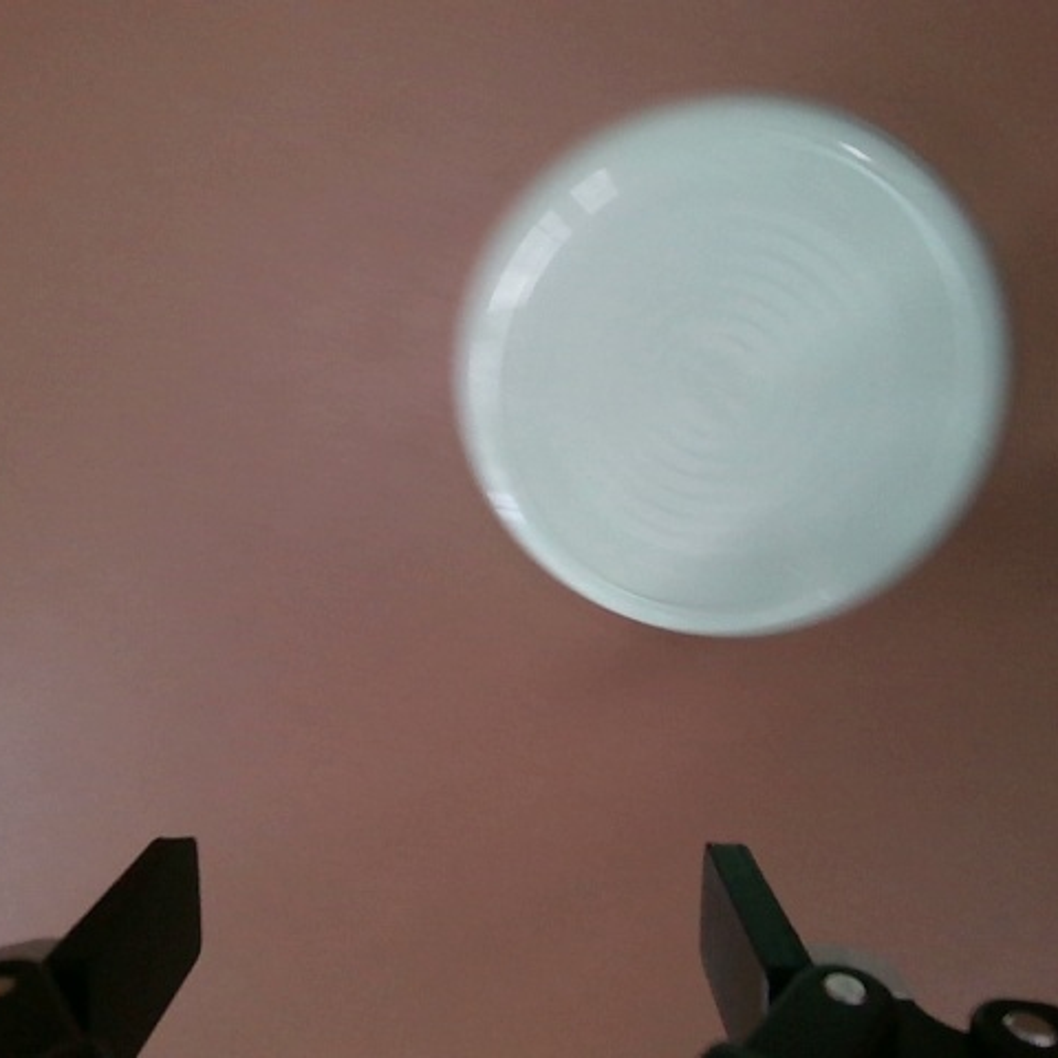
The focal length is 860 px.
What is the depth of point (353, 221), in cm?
30.5
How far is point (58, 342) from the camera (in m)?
0.344
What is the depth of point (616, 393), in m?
0.292
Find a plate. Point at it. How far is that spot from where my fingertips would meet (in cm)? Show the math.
Where the fingertips would meet: at (453, 861), depth ≈ 16.4 cm
Plate: at (732, 347), depth ≈ 28.2 cm
Forward = object depth − fingertip depth = 28.2 − 16.4 = 11.8 cm
Right of the fingertips ≈ 8.5 cm
Down from the fingertips ≈ -12.6 cm
Straight-line distance = √(forward² + right² + down²) = √(11.8² + 8.5² + (-12.6)²) = 19.2 cm
